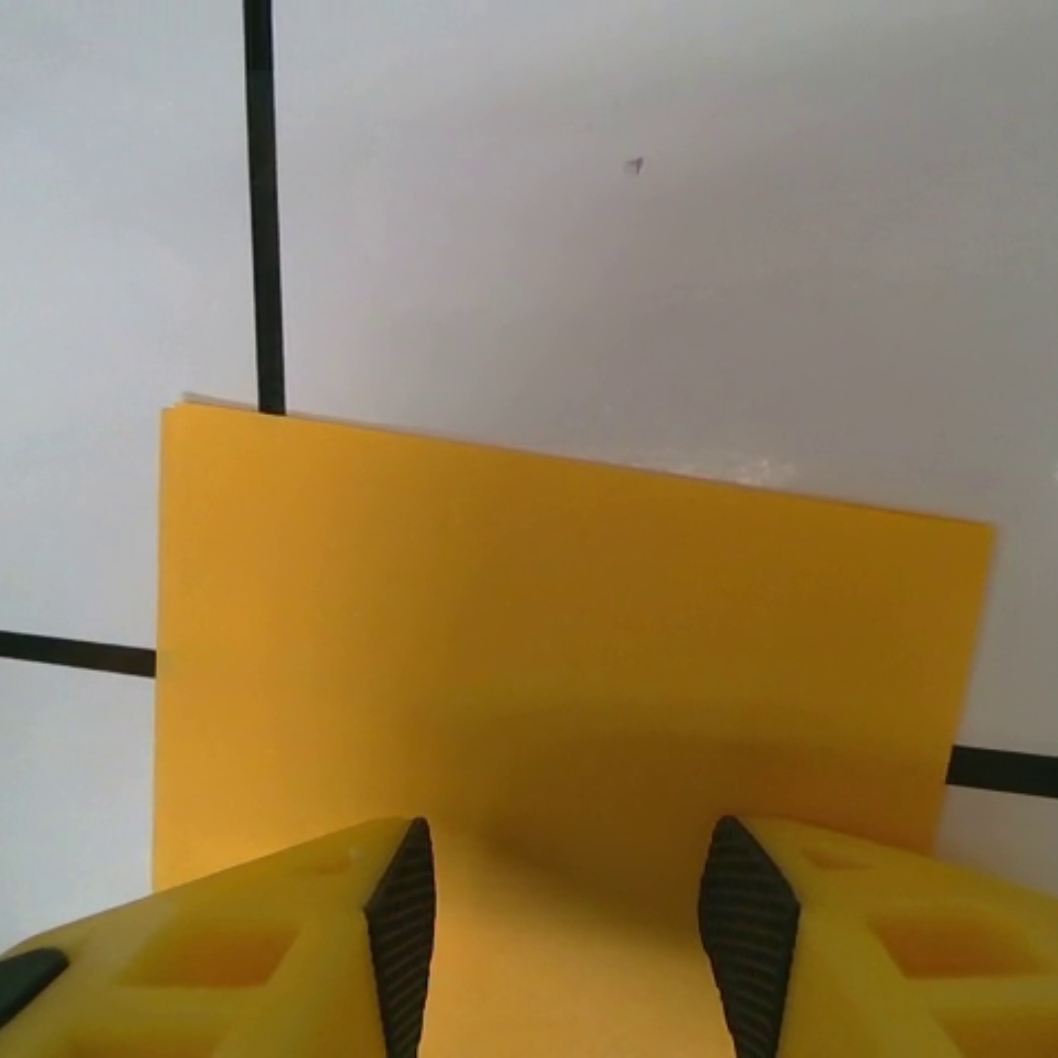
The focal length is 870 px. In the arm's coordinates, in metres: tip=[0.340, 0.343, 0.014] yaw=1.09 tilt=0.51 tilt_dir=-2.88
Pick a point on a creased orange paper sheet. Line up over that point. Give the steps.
Creased orange paper sheet: at (565, 660)
Where the gripper would land: (591, 846)
Offset right in the image ~ -0.003 m
Offset up in the image ~ 0.020 m
Image right, in the arm's axes = (cos(yaw), sin(yaw)) = (cos(1.09), sin(1.09)) = (0.462, 0.887)
Image up, in the arm's axes = (-sin(yaw), cos(yaw)) = (-0.887, 0.462)
Move = offset right * image right + offset up * image up = -0.003 * (0.462, 0.887) + 0.020 * (-0.887, 0.462) = (-0.019, 0.007) m
Target = tip + move = (0.340, 0.343) + (-0.019, 0.007) = (0.321, 0.350) m
Length of the move = sqrt((-0.019)**2 + 0.007**2) = 0.02025 m
Lined up before the move (within 0.02 m)? 0.02025 >= 0.02, so no
